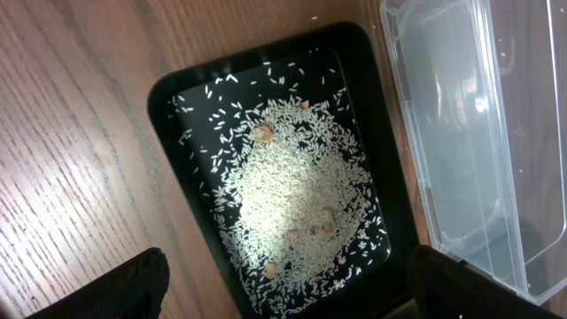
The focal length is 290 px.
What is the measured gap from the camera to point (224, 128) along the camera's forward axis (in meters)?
0.253

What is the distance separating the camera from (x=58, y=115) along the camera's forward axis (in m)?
0.214

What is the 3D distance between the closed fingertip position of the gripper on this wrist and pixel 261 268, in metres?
0.203

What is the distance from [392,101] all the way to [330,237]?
159 millimetres

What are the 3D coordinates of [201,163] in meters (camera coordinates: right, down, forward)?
(-0.074, 0.003, 0.251)

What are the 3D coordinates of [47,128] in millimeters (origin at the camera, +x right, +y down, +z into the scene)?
(-180, -24, 214)

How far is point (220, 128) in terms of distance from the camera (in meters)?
0.252

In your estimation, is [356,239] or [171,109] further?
[356,239]

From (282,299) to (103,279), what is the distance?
25.7 centimetres

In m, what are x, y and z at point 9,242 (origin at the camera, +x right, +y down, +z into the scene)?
(-0.209, 0.062, 0.215)

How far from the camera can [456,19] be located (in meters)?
0.313

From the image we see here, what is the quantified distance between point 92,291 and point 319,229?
25.0 cm

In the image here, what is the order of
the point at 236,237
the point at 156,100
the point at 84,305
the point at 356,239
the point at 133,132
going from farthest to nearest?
the point at 356,239, the point at 236,237, the point at 133,132, the point at 156,100, the point at 84,305

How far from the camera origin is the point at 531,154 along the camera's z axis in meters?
0.396

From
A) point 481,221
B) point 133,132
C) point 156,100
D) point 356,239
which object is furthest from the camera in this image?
point 481,221

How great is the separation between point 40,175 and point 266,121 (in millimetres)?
182

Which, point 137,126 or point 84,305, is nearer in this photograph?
point 84,305

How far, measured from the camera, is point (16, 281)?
0.720ft

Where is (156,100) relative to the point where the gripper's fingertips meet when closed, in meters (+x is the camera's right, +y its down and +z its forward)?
(-0.094, -0.077, 0.113)

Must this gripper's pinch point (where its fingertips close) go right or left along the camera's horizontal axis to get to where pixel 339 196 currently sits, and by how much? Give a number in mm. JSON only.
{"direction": "right", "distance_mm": 56}

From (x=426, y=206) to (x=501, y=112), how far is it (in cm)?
15.4

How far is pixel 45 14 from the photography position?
204mm

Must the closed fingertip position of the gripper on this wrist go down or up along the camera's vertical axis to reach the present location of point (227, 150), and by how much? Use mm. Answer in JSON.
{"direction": "up", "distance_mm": 43}

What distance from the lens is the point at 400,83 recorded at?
1.005 ft

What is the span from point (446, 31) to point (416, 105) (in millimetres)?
86

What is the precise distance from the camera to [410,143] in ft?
1.059
